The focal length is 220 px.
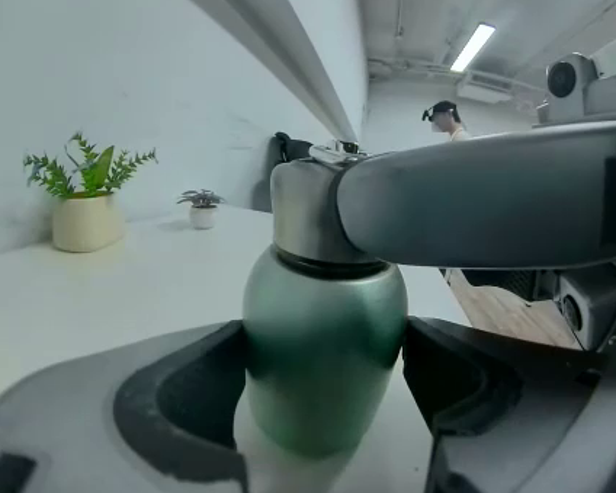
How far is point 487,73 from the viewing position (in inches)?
91.04

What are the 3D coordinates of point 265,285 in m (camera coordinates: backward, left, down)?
(-0.094, 0.018, 0.017)

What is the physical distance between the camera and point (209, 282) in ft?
0.842

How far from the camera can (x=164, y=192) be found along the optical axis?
49.7 cm

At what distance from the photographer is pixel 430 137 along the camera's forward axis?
357.2 centimetres

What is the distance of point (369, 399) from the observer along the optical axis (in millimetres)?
103

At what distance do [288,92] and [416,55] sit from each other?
3.485m

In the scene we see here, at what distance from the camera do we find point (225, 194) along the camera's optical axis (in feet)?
2.452

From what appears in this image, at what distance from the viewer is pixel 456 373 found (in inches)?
2.67

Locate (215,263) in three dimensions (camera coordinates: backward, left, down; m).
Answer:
(-0.304, 0.131, 0.027)

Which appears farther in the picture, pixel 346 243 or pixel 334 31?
pixel 334 31

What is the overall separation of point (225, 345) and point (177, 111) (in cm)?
60.2

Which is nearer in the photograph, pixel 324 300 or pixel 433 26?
pixel 324 300

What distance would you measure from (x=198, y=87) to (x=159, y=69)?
0.460 ft

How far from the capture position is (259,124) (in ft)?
2.709

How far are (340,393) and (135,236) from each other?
1.392ft

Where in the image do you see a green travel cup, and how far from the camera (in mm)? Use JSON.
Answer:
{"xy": [323, 354], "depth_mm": 87}
